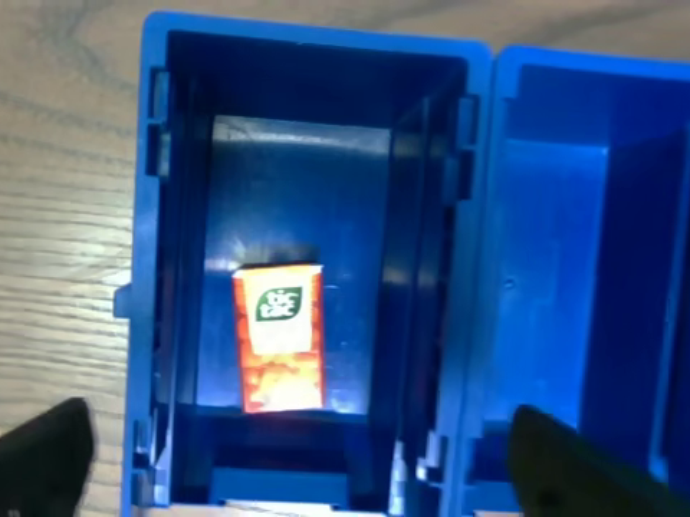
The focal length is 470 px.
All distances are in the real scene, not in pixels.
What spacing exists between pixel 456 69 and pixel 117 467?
0.708 ft

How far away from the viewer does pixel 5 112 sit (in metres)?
0.190

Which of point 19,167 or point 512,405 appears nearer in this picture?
point 19,167

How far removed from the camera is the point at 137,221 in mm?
120

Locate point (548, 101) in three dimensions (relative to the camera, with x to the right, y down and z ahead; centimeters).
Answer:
(6.8, -5.3, 16.6)

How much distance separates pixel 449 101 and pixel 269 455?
156 millimetres

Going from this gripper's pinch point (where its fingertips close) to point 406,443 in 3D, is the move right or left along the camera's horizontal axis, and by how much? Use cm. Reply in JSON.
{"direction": "right", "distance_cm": 3.3}

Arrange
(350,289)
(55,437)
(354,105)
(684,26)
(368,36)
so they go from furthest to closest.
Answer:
(684,26), (350,289), (354,105), (368,36), (55,437)

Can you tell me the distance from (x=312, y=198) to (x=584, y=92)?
10.9cm

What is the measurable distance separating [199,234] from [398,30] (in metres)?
0.131

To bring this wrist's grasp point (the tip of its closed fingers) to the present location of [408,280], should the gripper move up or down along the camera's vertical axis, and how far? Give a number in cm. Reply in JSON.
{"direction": "up", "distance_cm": 2.8}

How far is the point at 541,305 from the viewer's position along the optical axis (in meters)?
0.229

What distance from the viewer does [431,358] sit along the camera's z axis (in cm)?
15.0

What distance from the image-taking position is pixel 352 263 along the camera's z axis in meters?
0.216

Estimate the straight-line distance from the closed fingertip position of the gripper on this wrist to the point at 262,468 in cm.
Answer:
11.0

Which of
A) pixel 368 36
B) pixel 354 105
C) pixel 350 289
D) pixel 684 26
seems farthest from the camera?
pixel 684 26

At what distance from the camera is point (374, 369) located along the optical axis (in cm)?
21.6

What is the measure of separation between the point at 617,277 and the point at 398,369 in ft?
0.353

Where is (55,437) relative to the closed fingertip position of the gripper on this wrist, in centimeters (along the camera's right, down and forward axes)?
(-4.5, -0.1, -1.2)

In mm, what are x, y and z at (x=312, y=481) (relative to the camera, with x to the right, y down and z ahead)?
(-13, 92, 190)

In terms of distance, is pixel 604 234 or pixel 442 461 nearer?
pixel 442 461

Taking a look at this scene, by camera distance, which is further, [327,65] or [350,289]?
[350,289]

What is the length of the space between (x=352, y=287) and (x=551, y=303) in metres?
0.094

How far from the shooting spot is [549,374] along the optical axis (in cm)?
23.1

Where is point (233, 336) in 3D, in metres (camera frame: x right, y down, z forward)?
(-0.052, 0.036, 0.211)

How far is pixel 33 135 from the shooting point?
7.56 inches

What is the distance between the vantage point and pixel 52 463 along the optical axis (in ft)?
0.271
